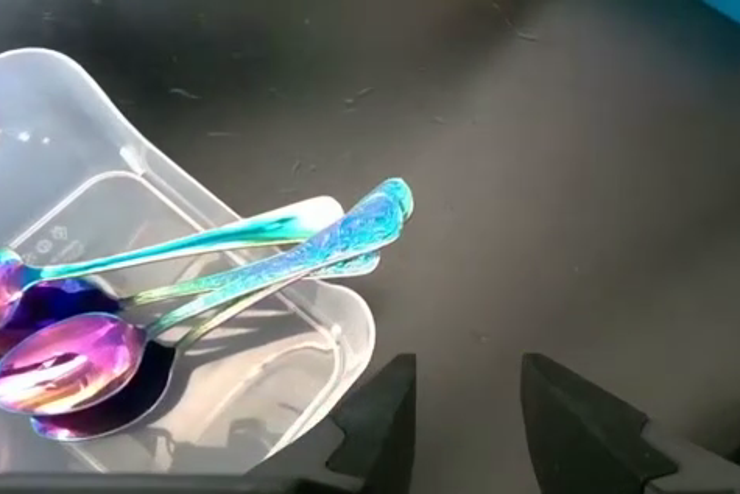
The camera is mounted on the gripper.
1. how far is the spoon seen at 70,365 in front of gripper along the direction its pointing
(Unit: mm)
100 mm.
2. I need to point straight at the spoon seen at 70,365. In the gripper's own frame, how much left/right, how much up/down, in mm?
Left 167 mm, then down 54 mm.
